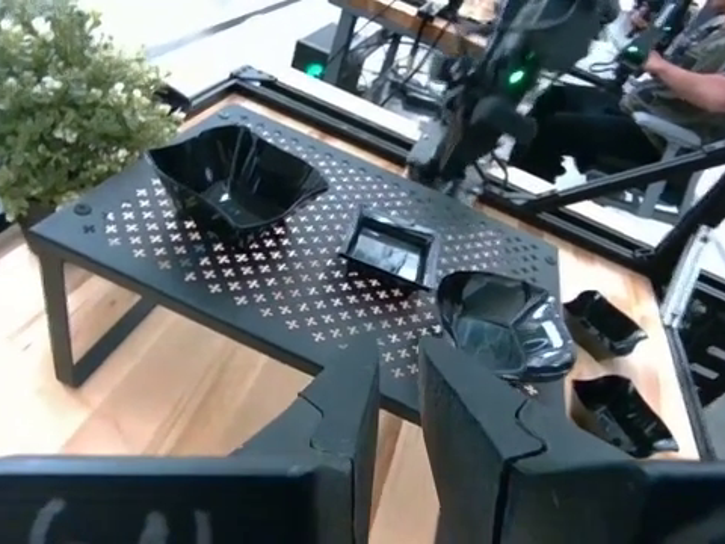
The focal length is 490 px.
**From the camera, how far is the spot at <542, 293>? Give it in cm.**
The spot at <542, 293> sits about 31.2 cm away.

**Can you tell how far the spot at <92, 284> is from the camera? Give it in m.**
The camera is 0.433 m from the spot at <92, 284>.

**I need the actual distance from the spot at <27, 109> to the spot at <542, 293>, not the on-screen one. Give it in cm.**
35.6 cm

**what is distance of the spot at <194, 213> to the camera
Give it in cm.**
29.4 cm, roughly.

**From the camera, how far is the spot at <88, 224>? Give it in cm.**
27.8 cm, roughly.

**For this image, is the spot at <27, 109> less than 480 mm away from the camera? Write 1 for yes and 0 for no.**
1

